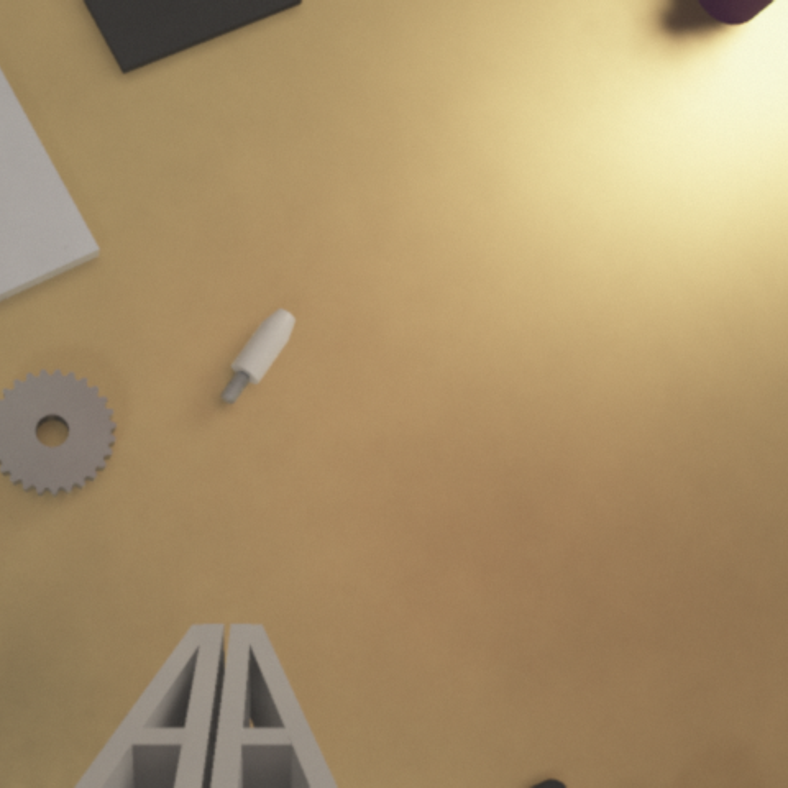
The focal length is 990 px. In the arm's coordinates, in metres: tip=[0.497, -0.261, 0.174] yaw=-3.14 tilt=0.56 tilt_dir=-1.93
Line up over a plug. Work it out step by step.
Plug: pixel (258, 353)
Going straight down, the gripper lands at: (147, 619)
Offset right in the image ≈ 0.032 m
Offset up in the image ≈ 0.084 m
Image right, in the arm's axes = (cos(yaw), sin(yaw)) = (cos(-3.14), sin(-3.14)) = (-1.000, -0.002)
Image up, in the arm's axes = (-sin(yaw), cos(yaw)) = (0.002, -1.000)
Move = offset right * image right + offset up * image up = 0.032 * (-1.000, -0.002) + 0.084 * (0.002, -1.000) = (-0.032, -0.084) m
New position = tip + move = (0.497, -0.261) + (-0.032, -0.084) = (0.465, -0.345) m
Distance to move = sqrt((-0.032)^2 + (-0.084)^2) = 0.090 m
Lined up before the move (within 0.02 m)? 0.090 >= 0.02, so no
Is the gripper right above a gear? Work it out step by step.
Gear: pixel (40, 409)
Going straight down, the gripper lands at: (147, 619)
Offset right in the image ≈ -0.036 m
Offset up in the image ≈ 0.063 m
Image right, in the arm's axes = (cos(yaw), sin(yaw)) = (cos(-3.14), sin(-3.14)) = (-1.000, -0.002)
Image up, in the arm's axes = (-sin(yaw), cos(yaw)) = (0.002, -1.000)
Move = offset right * image right + offset up * image up = -0.036 * (-1.000, -0.002) + 0.063 * (0.002, -1.000) = (0.036, -0.063) m
New position = tip + move = (0.497, -0.261) + (0.036, -0.063) = (0.533, -0.324) m
Distance to move = sqrt(0.036^2 + (-0.063)^2) = 0.073 m
Lined up (within 0.02 m)? 0.073 >= 0.02, so no
